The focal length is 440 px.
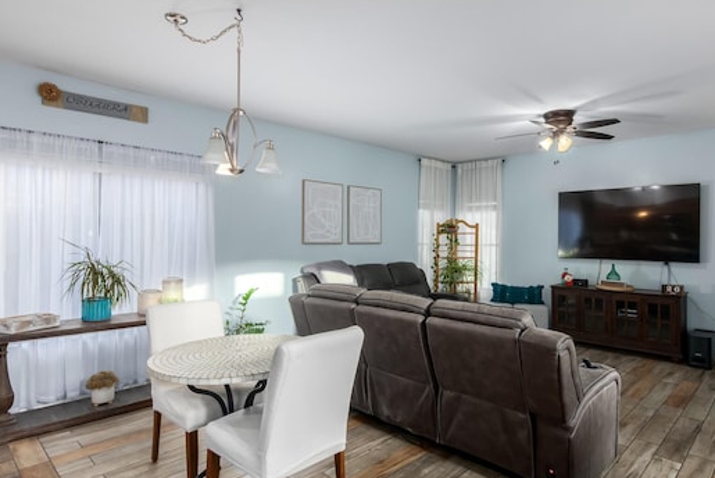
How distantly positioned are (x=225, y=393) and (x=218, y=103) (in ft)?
9.27

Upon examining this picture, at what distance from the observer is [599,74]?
3151 millimetres

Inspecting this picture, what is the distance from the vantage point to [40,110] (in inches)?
139

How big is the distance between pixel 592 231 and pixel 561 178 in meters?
0.88

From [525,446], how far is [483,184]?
5.01m

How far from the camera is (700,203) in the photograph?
4.67 m

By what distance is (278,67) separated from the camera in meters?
3.29

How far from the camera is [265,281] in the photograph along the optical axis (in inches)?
191

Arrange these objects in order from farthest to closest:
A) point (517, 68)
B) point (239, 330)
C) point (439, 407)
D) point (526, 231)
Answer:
point (526, 231), point (239, 330), point (517, 68), point (439, 407)

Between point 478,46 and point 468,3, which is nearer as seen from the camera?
point 468,3

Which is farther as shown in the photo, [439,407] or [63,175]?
[63,175]

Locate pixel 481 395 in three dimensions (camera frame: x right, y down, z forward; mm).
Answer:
(689, 865, 2380)

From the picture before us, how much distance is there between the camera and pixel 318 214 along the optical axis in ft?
17.4

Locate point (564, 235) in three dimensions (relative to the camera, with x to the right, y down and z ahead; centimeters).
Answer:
(284, -5, 577)

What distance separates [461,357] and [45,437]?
2871 millimetres

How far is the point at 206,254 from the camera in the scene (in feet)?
14.2

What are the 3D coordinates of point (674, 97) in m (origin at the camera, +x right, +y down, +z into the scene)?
(2.78, -1.24, 3.61)

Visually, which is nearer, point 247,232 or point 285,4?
point 285,4

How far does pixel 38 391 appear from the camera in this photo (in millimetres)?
3551

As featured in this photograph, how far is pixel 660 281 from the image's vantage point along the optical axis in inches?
198

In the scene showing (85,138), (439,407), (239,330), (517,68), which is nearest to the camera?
(439,407)

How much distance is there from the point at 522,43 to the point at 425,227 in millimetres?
4153

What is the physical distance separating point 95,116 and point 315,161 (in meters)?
2.26
